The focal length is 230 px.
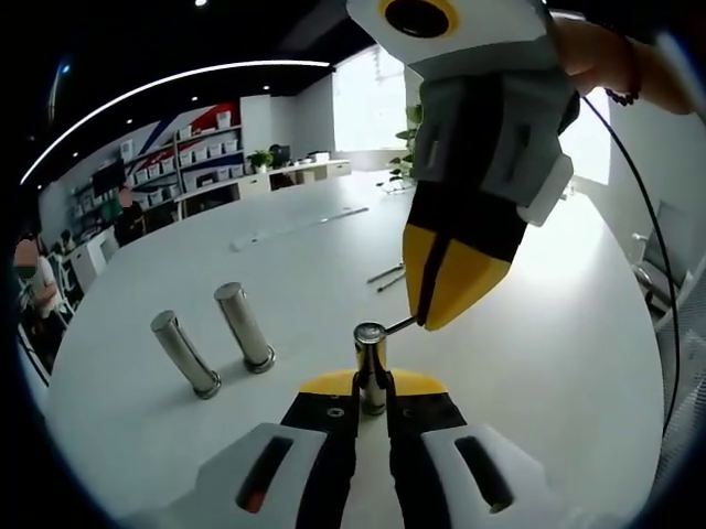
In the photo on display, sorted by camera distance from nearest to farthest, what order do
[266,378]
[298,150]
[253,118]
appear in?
[266,378] < [253,118] < [298,150]

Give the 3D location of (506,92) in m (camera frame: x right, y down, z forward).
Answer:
(0.058, -0.074, 0.063)

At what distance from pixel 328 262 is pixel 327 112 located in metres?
4.778

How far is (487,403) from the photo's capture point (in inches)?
4.49

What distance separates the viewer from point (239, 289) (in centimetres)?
12.7

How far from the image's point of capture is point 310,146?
4.609m

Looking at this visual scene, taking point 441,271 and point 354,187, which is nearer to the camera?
point 441,271

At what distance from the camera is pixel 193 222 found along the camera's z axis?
2.008 ft

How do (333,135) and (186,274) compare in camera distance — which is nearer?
(186,274)

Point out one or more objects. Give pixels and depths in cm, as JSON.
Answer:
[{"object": "metal pin", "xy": [371, 363], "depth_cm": 9.7}]

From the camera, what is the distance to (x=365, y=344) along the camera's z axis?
0.305ft

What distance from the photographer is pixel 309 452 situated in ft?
0.153

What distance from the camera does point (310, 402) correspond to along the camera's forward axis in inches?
2.89

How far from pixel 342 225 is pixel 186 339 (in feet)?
1.121

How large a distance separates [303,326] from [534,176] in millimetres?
190

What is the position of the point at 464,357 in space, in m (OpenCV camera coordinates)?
(0.071, 0.065, 0.151)

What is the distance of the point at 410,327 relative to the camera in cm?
18.4

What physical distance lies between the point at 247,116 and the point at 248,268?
5552 millimetres
